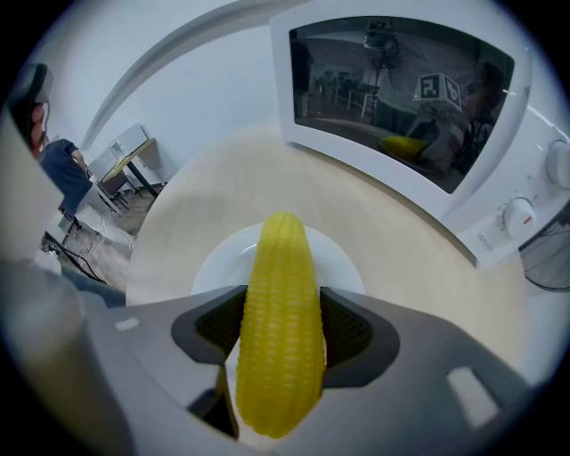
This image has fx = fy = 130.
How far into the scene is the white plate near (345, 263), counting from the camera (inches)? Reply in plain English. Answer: In camera coordinates, the white plate near (345, 263) has a depth of 4.4 inches.
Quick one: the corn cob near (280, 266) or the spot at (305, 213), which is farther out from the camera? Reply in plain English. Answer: Between the spot at (305, 213) and the corn cob near (280, 266), the more distant from the lens is the spot at (305, 213).
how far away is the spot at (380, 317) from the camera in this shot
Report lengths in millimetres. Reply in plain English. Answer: From where the picture was taken, the spot at (380, 317) is about 53 millimetres away.
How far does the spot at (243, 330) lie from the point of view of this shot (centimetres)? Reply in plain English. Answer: From where the picture was taken, the spot at (243, 330) is about 8.0 centimetres away.
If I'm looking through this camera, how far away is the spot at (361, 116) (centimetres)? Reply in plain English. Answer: Relative to the camera, the spot at (361, 116) sits at a depth of 13.5 centimetres.
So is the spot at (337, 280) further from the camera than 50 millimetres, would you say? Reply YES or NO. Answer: YES
